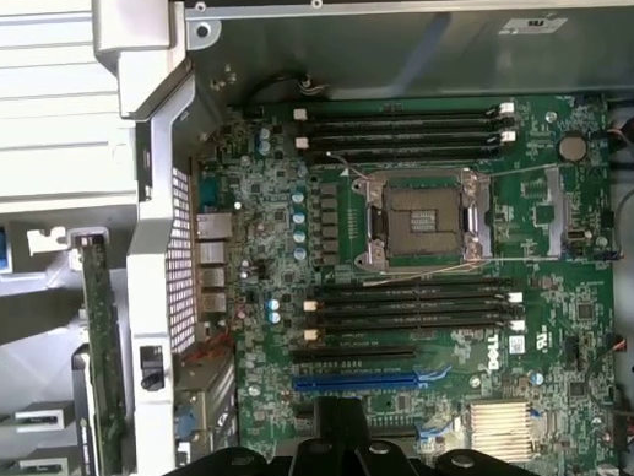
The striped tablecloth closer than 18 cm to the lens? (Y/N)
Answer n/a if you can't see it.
n/a
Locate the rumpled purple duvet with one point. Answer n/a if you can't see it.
n/a
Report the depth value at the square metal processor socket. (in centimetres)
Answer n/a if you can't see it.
It's roughly 36.0 cm from the lens.
